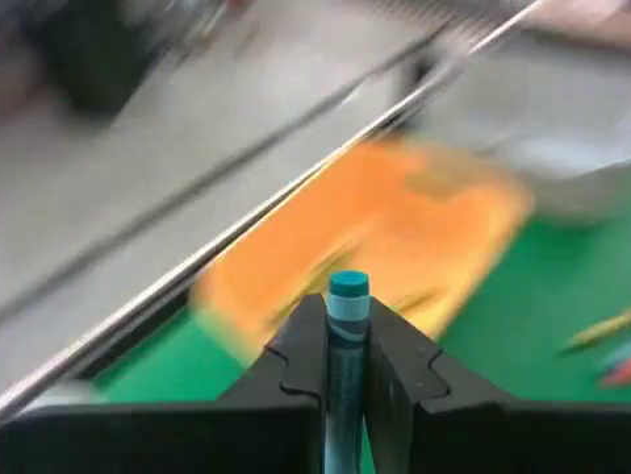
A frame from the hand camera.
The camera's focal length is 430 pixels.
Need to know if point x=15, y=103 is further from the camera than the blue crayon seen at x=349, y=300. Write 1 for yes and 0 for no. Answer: 1
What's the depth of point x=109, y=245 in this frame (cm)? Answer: 161.2 cm
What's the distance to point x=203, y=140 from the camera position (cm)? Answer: 198.9 cm
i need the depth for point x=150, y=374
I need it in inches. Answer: 12.8 in
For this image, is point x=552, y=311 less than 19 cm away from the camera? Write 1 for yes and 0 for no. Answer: 0
